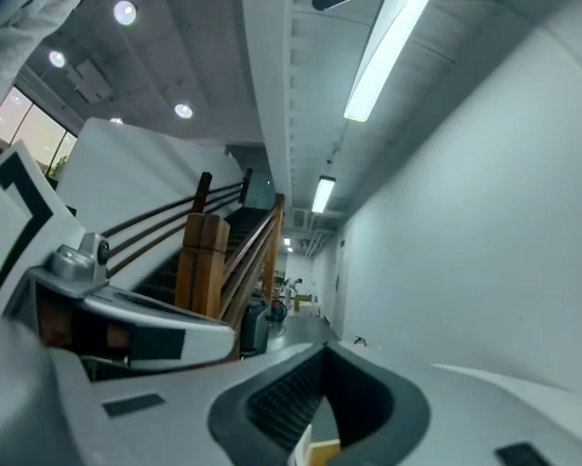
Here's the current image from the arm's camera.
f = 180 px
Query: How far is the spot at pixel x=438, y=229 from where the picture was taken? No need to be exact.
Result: I'd estimate 0.9m.
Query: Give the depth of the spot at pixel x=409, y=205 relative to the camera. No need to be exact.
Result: About 1.3m from the camera.
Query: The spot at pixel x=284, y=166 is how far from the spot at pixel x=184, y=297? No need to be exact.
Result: approx 1.9m
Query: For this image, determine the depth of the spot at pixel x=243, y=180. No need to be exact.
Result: Close to 5.1m.
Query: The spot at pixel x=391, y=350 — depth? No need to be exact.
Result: The depth is 1.1m.
